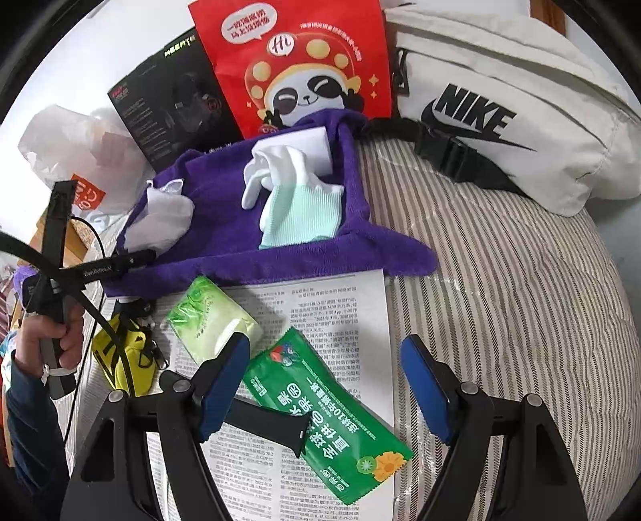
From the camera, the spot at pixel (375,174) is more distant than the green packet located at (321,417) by 11.9 centimeters.
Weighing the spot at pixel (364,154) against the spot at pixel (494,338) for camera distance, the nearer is the spot at pixel (494,338).
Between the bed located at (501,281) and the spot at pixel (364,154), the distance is 21.8 centimeters.
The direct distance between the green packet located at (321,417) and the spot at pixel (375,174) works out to 24.2 centimeters.
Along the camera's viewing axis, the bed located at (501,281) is 16.2 centimeters out.
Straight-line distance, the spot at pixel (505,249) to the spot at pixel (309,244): 17.1 centimeters.
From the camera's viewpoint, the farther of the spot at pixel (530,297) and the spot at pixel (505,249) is the spot at pixel (505,249).
